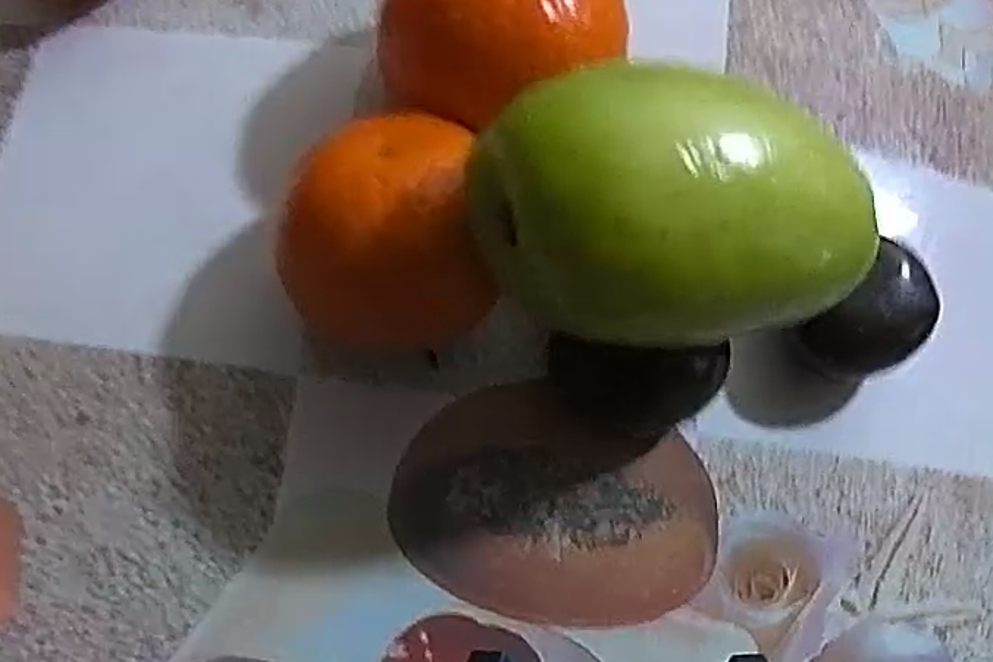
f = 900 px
[request] Between saying the green apple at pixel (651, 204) is on the photo's right and saying it is on the photo's left, which is accurate, the first or the second?
[reply] the first
[request] Which image direction, right or left, takes a centred tool away from the green apple?
[reply] left
